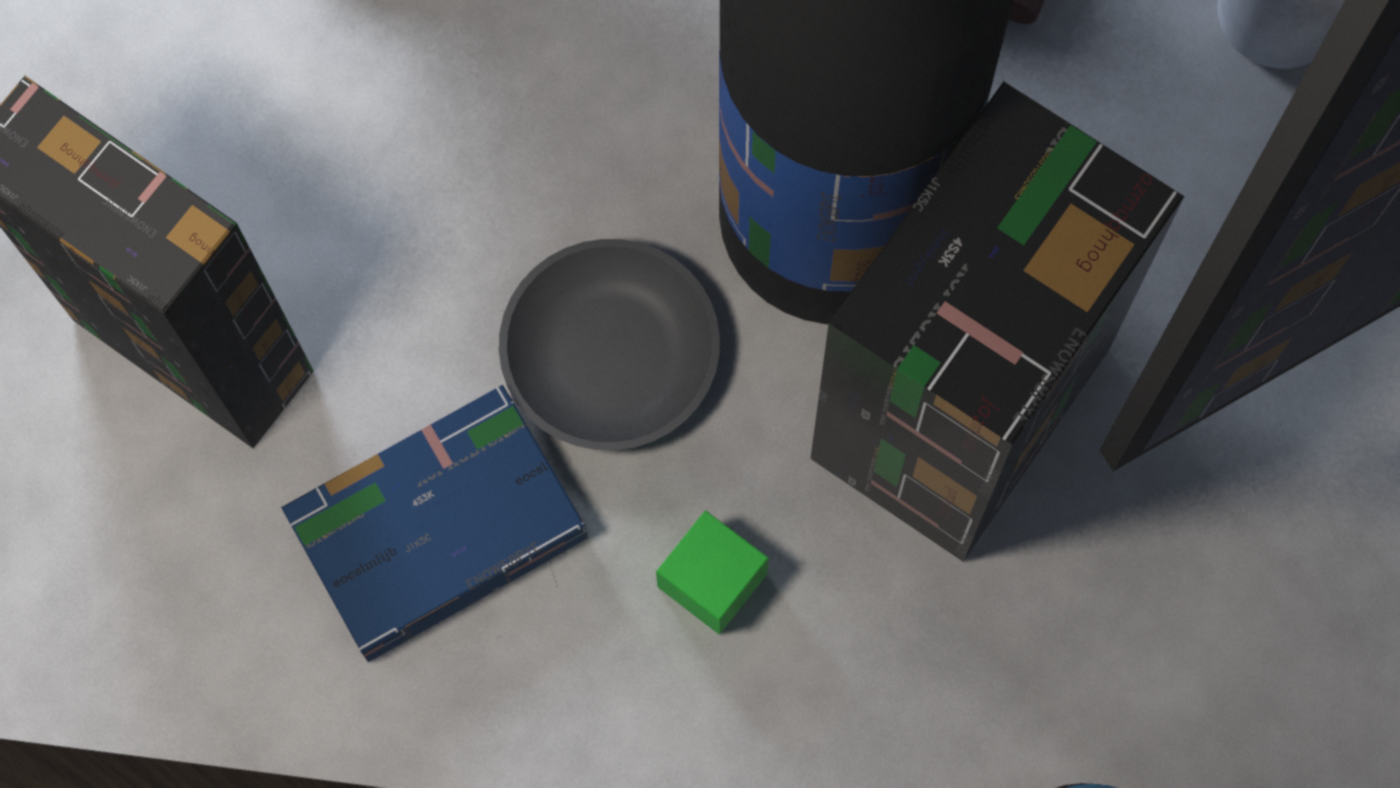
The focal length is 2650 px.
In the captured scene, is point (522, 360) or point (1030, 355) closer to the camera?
point (1030, 355)

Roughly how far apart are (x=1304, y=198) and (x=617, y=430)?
15.65 inches

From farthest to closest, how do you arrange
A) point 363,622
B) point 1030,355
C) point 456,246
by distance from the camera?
1. point 456,246
2. point 363,622
3. point 1030,355

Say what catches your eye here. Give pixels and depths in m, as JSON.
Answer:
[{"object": "bowl", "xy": [609, 344], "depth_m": 0.972}]

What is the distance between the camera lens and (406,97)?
1.003 m

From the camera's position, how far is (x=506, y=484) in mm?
939

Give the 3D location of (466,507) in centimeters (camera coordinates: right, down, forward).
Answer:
(-8.2, 4.0, 93.7)

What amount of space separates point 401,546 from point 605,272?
0.128 meters

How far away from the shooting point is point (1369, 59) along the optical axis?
0.518 m

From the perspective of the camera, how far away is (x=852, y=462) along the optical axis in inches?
36.57

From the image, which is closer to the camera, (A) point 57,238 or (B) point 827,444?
(A) point 57,238

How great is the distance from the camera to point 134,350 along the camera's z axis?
0.937m

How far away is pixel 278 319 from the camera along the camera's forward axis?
0.904m

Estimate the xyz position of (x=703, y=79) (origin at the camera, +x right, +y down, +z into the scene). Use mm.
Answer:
(1, -119, 1004)

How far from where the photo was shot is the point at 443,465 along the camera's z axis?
941 millimetres

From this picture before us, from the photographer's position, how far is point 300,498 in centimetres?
93.8

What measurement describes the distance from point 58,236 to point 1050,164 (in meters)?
0.306

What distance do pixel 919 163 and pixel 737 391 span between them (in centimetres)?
16.8
